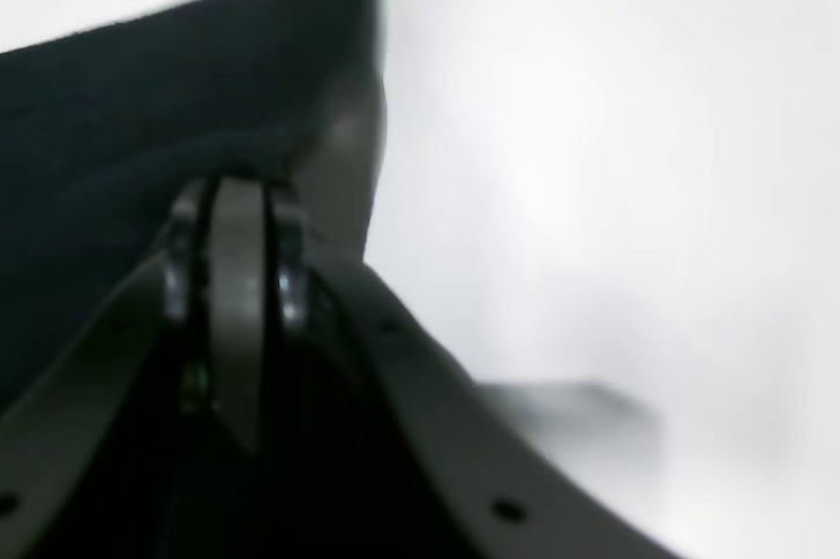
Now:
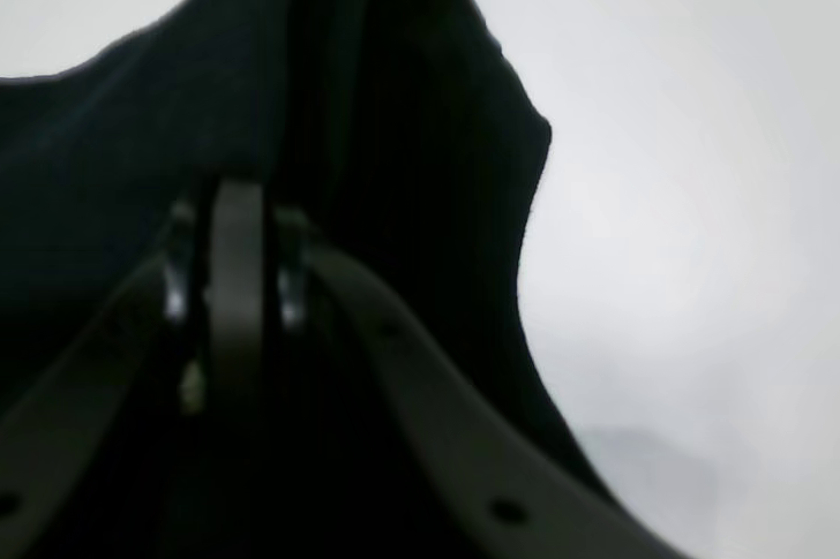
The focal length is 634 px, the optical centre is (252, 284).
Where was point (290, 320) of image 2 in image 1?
moved
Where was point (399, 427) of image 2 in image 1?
on the gripper
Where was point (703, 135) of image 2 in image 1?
out of view
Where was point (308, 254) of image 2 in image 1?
on the gripper
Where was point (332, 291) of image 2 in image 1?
on the gripper
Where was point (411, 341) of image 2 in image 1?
on the gripper
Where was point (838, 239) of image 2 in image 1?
out of view
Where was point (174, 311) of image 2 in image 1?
on the gripper
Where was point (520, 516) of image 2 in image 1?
on the gripper
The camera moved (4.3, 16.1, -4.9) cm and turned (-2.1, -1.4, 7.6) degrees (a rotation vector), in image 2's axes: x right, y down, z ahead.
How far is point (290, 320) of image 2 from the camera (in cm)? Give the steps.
Match in image 1: it moved, so can't triangulate
Estimated depth ≈ 9.7 cm
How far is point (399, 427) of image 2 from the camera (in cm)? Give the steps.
Match in image 1: it moves with the camera, so can't triangulate
Estimated depth ≈ 6.9 cm
